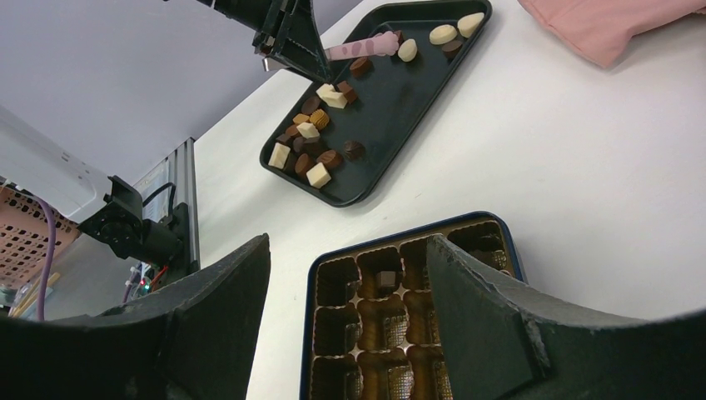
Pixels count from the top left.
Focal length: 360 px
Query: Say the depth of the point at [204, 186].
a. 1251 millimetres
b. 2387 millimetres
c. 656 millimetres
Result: c.
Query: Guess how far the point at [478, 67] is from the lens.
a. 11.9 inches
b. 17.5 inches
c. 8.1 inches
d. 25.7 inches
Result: b.
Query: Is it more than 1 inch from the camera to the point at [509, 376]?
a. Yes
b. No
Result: a.
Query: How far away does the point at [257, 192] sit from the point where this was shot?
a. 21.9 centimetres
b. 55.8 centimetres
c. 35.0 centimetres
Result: b.
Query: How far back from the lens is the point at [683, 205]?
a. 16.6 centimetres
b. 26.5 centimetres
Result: b.
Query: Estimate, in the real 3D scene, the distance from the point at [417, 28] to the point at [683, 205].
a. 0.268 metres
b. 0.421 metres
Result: b.
